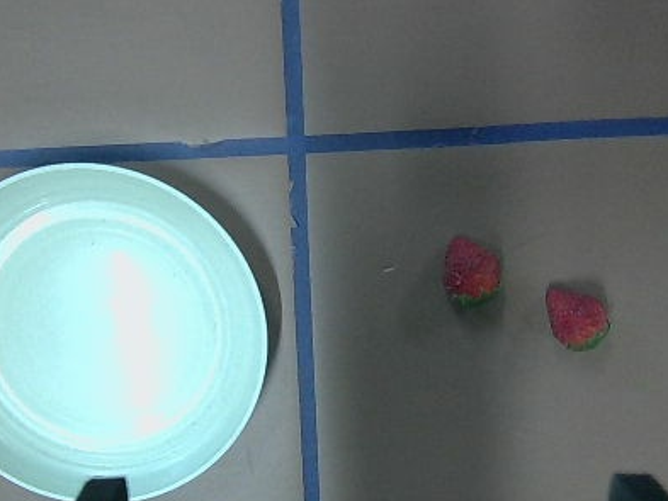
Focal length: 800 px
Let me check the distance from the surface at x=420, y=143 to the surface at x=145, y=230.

about 0.161 m

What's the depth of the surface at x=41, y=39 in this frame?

about 0.436 m

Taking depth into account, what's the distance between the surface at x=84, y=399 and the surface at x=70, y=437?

about 0.025 m

